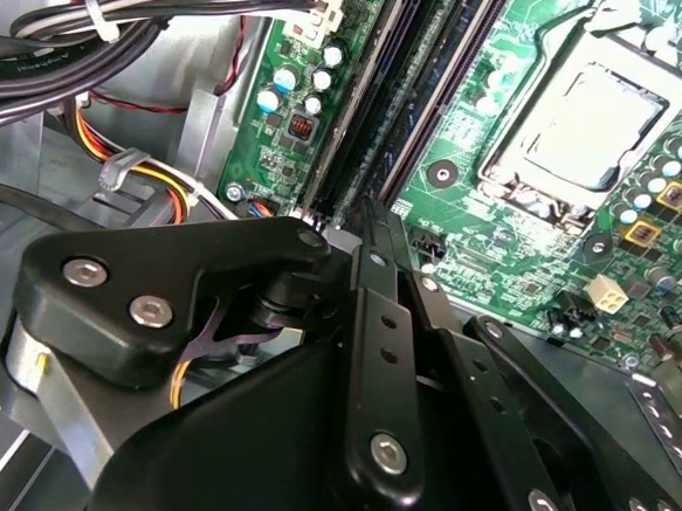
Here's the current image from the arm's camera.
Query: Which is nearer to us in this shot, point (105, 168) or point (101, 64)?
A. point (105, 168)
B. point (101, 64)
Result: B
Query: Which is nearer to us in this shot, point (480, 298) or point (605, 437)?
A. point (605, 437)
B. point (480, 298)
Result: A
Query: Which is nearer to us in this shot, point (525, 408) or point (31, 416)?
A. point (525, 408)
B. point (31, 416)
Result: B
